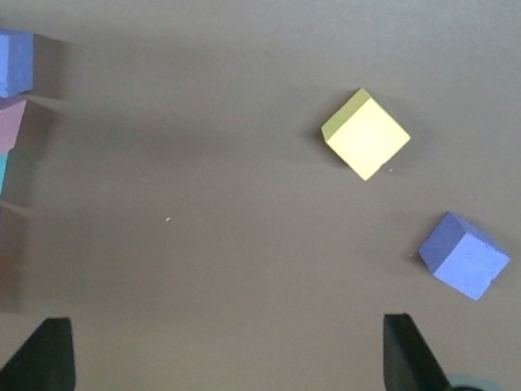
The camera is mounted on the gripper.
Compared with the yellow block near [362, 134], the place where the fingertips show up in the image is lower.
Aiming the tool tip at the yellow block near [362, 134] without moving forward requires 111 mm right and 15 mm up.
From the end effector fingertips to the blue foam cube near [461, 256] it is 447 mm.
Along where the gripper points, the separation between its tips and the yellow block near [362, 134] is 357 mm.
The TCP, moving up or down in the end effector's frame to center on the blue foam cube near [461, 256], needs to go 116 mm down.
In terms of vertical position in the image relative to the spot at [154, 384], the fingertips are further up.
